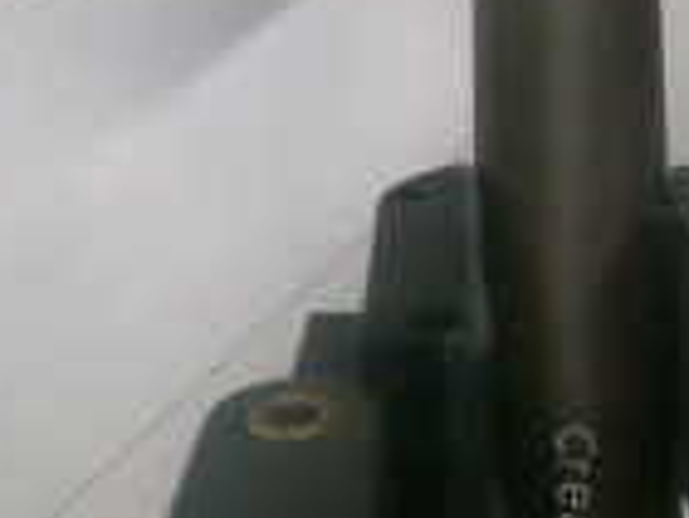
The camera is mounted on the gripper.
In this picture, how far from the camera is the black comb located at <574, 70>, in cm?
9.5 centimeters
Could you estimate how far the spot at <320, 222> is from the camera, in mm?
237 millimeters
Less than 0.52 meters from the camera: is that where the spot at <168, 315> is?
yes
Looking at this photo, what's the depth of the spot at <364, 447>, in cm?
7.6 centimeters
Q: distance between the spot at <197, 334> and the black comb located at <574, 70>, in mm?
141 millimeters
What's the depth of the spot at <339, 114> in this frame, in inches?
10.0 inches
